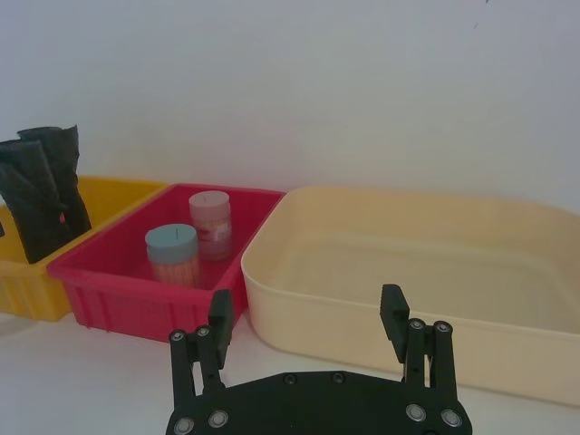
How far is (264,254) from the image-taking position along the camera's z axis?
1.251 ft

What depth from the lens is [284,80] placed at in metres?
0.447

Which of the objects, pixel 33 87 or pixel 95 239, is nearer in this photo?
pixel 95 239

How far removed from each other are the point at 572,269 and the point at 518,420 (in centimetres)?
19.2

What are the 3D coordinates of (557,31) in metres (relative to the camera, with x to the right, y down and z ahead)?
(0.263, -0.182, 0.345)

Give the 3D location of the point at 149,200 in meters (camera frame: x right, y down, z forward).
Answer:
(-0.179, -0.022, 0.463)

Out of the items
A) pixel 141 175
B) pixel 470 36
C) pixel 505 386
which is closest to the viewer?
pixel 505 386

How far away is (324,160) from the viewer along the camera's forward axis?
0.484 m

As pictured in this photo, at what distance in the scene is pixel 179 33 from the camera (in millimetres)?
460

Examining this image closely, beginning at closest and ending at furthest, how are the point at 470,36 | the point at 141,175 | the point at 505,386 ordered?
the point at 505,386 → the point at 470,36 → the point at 141,175

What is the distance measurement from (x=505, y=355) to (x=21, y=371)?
40.0 cm

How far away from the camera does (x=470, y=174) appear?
0.429 m

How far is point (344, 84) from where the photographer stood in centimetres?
42.6

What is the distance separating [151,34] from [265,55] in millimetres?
164

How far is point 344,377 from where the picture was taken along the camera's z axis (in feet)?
0.366

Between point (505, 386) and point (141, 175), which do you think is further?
point (141, 175)

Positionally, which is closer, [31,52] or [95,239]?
[95,239]

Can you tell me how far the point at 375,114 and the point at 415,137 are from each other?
5.5 cm

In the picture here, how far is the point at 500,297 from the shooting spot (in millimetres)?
364

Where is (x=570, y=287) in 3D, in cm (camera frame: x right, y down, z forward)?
(28.7, 7.1, 35.9)

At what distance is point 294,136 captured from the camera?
481 mm

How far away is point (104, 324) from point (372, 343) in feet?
0.841

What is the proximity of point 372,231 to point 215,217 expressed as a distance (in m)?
0.201
